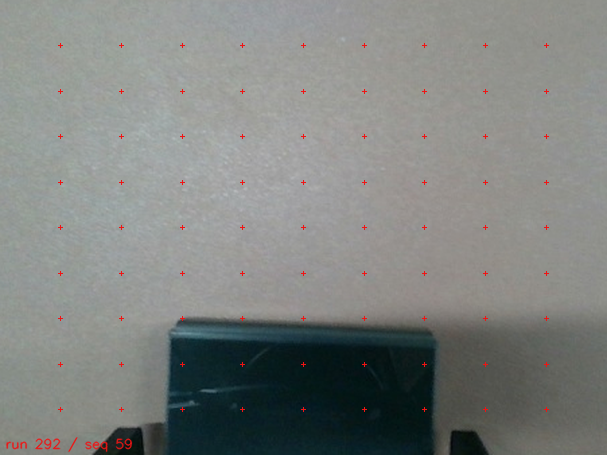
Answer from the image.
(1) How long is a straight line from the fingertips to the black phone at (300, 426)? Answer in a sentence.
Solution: It's 1.0 inches.
